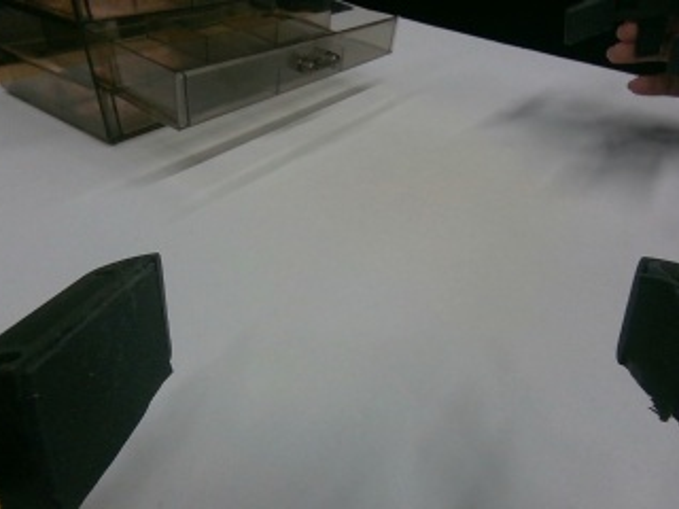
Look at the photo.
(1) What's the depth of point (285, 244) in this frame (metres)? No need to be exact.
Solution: 0.24 metres
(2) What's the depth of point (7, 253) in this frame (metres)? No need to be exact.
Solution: 0.22 metres
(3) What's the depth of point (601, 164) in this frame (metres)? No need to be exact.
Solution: 0.34 metres
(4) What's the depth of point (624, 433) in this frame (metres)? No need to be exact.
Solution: 0.17 metres
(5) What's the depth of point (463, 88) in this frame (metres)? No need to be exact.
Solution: 0.44 metres
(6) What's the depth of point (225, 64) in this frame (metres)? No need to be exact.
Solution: 0.26 metres
